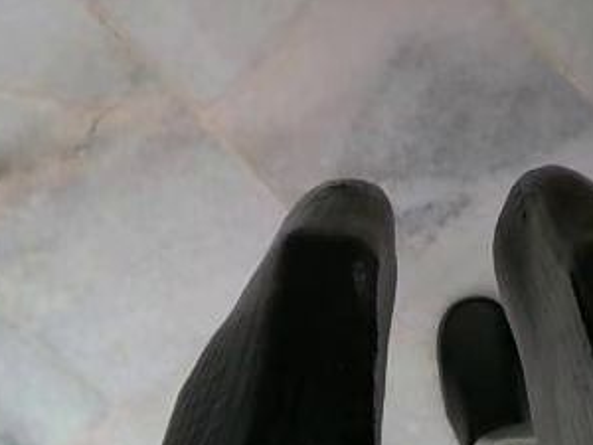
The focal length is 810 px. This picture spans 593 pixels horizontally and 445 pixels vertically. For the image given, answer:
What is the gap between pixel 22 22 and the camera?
0.726m

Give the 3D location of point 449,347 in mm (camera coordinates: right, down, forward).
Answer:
(125, 100, 648)

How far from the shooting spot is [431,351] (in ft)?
2.183

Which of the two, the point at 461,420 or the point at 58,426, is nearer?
the point at 461,420

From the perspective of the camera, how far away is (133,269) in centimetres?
71.1

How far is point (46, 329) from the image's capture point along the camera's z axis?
72.4 cm

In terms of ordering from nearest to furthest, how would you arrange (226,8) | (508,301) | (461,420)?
(508,301) → (461,420) → (226,8)

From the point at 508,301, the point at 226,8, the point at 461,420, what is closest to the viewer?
the point at 508,301

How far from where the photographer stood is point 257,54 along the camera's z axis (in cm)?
68.9

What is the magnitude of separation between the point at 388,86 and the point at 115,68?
0.788 ft

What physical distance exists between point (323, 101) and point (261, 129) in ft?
0.190

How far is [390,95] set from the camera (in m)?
0.671

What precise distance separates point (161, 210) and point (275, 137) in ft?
0.386

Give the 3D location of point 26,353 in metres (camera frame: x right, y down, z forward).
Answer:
(-0.229, 0.110, 0.726)

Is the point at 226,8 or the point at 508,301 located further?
the point at 226,8

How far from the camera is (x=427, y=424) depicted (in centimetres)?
66.3

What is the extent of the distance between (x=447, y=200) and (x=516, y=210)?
581 millimetres

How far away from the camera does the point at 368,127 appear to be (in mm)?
675

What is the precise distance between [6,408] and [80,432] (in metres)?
0.067

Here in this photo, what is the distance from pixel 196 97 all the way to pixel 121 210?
11.7cm

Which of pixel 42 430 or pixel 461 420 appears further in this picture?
pixel 42 430

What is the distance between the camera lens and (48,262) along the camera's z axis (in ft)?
2.375

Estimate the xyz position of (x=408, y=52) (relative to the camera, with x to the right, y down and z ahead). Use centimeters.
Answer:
(9.5, -14.6, 66.7)
